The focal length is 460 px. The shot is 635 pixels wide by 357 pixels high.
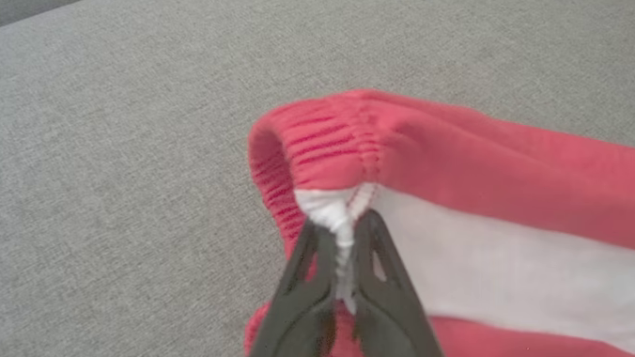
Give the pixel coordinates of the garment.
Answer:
(588, 275)

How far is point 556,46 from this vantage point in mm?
288

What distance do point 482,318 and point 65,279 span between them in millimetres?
156

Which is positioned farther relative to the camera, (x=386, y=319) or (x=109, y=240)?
(x=109, y=240)

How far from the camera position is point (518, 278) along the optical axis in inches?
4.81

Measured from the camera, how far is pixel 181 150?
22.2 centimetres

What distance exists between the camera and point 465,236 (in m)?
0.117

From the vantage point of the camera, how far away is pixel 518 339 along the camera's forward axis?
0.124 metres

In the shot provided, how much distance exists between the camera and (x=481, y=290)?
120 millimetres

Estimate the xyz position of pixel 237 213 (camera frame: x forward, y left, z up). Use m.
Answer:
(0.203, 0.035, -0.015)

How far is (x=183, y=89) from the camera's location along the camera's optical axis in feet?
0.808

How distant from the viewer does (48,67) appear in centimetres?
26.0

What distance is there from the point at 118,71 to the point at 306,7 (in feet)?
0.397

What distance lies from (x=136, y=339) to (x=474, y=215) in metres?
0.130

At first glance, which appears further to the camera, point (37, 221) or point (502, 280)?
point (37, 221)

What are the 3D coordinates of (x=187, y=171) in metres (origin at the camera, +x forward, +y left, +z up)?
(0.215, 0.059, 0.003)

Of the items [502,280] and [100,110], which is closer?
[502,280]

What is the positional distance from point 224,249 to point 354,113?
110mm
